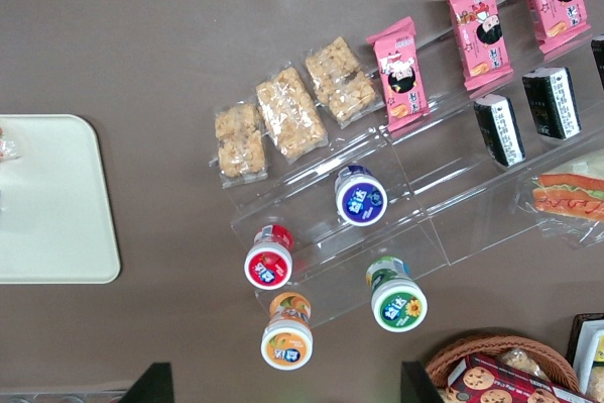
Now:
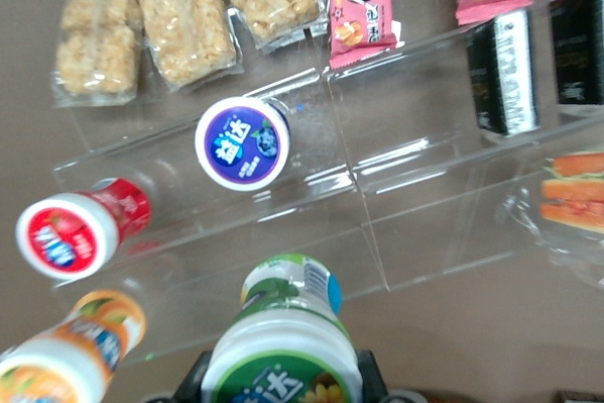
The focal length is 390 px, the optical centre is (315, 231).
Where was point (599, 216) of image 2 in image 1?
[565, 207]
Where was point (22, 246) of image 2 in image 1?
[247, 275]
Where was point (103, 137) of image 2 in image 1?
[239, 195]
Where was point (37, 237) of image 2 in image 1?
[255, 269]
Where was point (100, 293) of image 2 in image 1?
[285, 294]
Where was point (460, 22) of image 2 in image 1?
[468, 89]
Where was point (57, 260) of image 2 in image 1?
[266, 279]
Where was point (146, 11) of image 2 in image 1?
[265, 116]
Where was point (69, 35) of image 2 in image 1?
[223, 142]
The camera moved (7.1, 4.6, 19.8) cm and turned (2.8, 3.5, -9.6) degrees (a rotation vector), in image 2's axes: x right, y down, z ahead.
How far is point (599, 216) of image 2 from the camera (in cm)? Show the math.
Match in image 1: (565, 207)
Lens distortion: small
Corrected for the turn = (565, 207) rotated by (-2.8, -3.5, 9.6) degrees = (532, 265)
Parallax in x = 532 − 599 = -67 px
Pixels from centre = 532 − 315 = 217 px
Depth = (focal length × move right − pixels from centre × move ahead) / parallax = (390 × 7.1 − 217 × 19.8) / (-67) = (2769 − 4296.6) / (-67) = -1527.6 / (-67) = 22.8 cm
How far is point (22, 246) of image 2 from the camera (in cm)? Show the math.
Match in image 1: (247, 275)
Lens distortion: small
Corrected for the turn = (247, 275) rotated by (-2.8, -3.5, 9.6) degrees = (214, 281)
Parallax in x = 214 − 22 = 192 px
Pixels from centre = 214 − 315 = -101 px
Depth = (focal length × move right − pixels from centre × move ahead) / parallax = (390 × 7.1 − (-101) × 19.8) / 192 = (2769 − (-1999.8)) / 192 = 4768.8 / 192 = 24.8 cm
